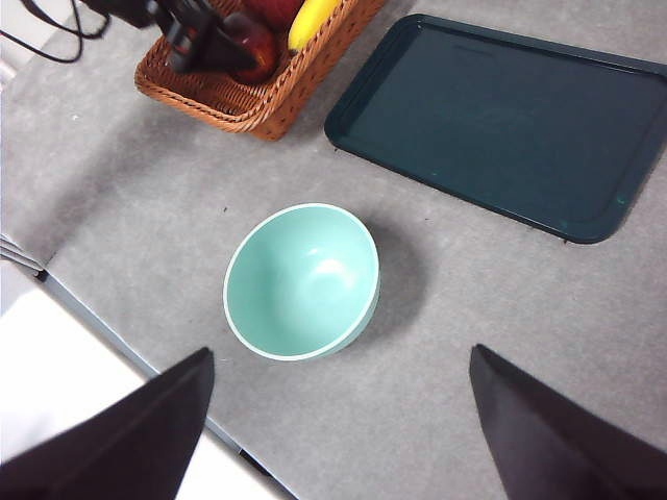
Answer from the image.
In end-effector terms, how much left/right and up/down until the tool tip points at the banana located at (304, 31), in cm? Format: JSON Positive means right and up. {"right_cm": -3.6, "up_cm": 10.3}
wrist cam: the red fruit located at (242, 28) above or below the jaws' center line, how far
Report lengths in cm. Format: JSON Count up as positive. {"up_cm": 10.7}
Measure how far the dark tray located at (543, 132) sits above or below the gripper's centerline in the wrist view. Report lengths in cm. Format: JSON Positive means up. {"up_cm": 2.2}
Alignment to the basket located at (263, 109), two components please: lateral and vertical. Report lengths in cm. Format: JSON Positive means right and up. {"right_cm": -6.9, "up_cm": 3.7}
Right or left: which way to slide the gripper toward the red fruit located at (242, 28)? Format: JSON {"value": "left"}
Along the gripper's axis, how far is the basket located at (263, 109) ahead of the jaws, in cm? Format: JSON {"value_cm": 32.4}
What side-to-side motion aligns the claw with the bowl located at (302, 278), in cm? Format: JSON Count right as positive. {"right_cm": -3.3}
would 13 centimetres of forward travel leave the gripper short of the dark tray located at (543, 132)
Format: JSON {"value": true}
